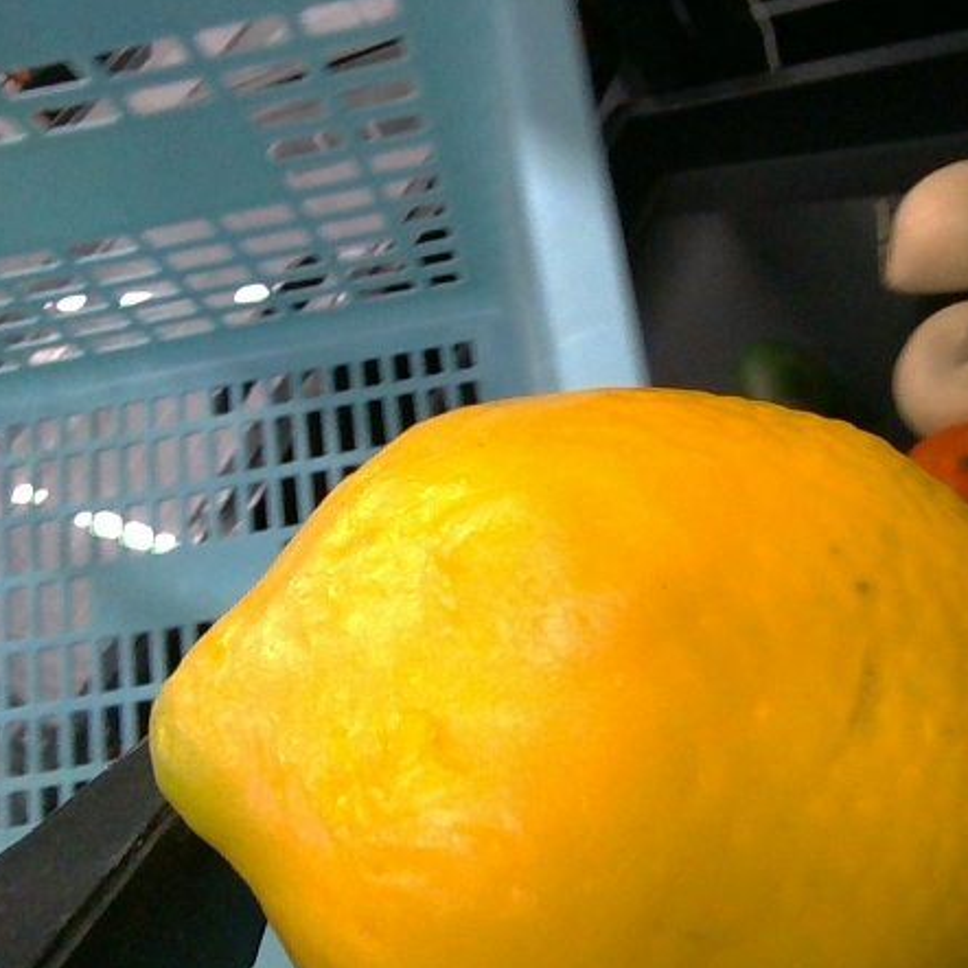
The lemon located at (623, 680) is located 4.4 cm from the end effector's fingertips.
